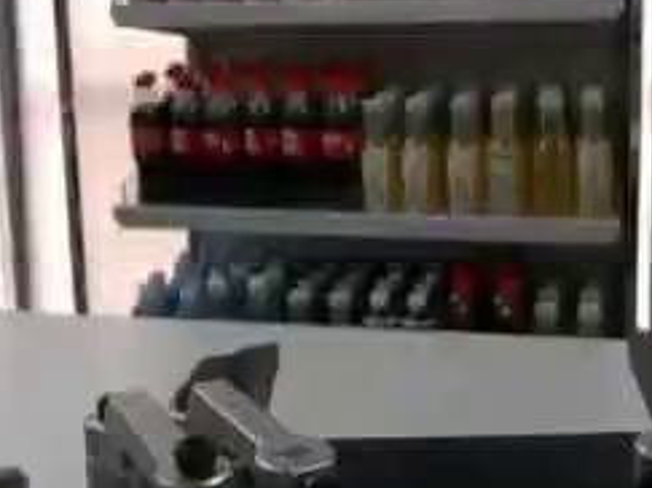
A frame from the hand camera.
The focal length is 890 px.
Prompt: What is the depth value of the surface at 320,280? Answer in metres. Format: JSON
Response: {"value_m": 1.67}

Prompt: Camera distance of the surface at 326,4? Answer in metres. Format: JSON
Response: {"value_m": 1.46}

Prompt: So how far away from us is the surface at 301,226 in this picture? Answer in metres. Format: JSON
Response: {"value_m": 1.53}

